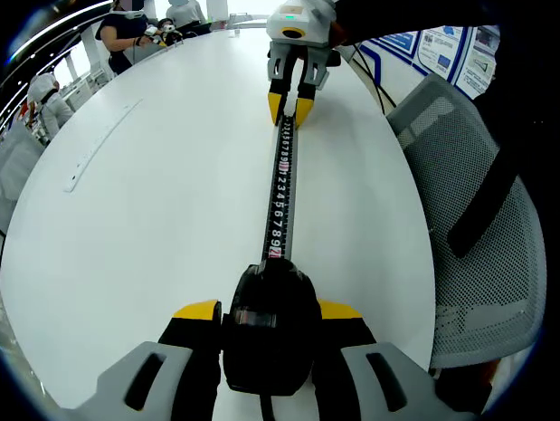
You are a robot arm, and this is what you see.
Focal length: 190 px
**Range to the blade at pixel (281, 185)? In centimeters, please. Reply in plain English.**
The blade at pixel (281, 185) lies at roughly 21.2 cm from the camera.

**What's the as-the-crow-flies distance from the blade at pixel (281, 185) to the spot at pixel (227, 207)? In centimeters, please. Reply in plain English.**
Taking depth into account, the blade at pixel (281, 185) and the spot at pixel (227, 207) are 6.5 cm apart.

**Need depth of the spot at pixel (403, 265) from the camera. In centimeters, please. Reply in plain English.**
The z-distance from the camera to the spot at pixel (403, 265) is 17.8 cm.

**Tell me the distance from the viewpoint to the spot at pixel (227, 207). In centimeters, please. Reply in plain English.**
The estimated depth of the spot at pixel (227, 207) from the camera is 20.1 cm.

**Estimate the true distance between the spot at pixel (359, 180) and the spot at pixel (245, 81). In centimeters, please. Reply in plain English.**
The direct distance between the spot at pixel (359, 180) and the spot at pixel (245, 81) works out to 35.1 cm.

**what is distance between the spot at pixel (403, 265) and the spot at pixel (273, 104)
In centimeters, please. Reply in plain English.**
A string stretched from the spot at pixel (403, 265) to the spot at pixel (273, 104) would measure 26.8 cm.

**How do the spot at pixel (245, 81) and the spot at pixel (359, 180) compare, which is closer to the camera? Reply in plain English.**
Of the spot at pixel (245, 81) and the spot at pixel (359, 180), the one in front from the camera's view is the spot at pixel (359, 180).

